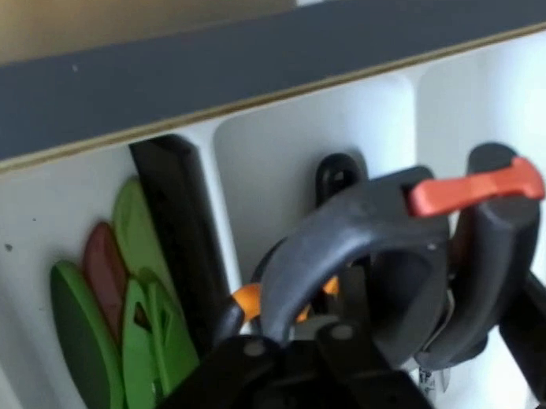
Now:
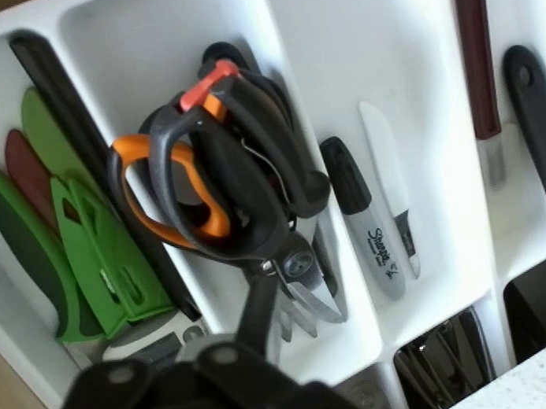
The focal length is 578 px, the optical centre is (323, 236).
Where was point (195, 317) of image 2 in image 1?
out of view
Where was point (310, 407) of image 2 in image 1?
on the gripper
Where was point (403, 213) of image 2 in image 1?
hidden
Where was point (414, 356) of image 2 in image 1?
out of view
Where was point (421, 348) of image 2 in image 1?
out of view
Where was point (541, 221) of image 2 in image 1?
out of view
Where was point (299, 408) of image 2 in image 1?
on the gripper
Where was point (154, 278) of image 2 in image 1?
hidden
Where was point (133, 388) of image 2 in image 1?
on the gripper
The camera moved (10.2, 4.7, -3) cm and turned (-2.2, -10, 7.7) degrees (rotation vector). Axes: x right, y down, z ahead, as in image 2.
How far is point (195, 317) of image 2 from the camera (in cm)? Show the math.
In image 1: out of view, so can't triangulate
Depth ≈ 35.0 cm
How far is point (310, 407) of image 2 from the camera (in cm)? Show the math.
In image 1: it moves with the camera, so can't triangulate
Depth ≈ 9.2 cm
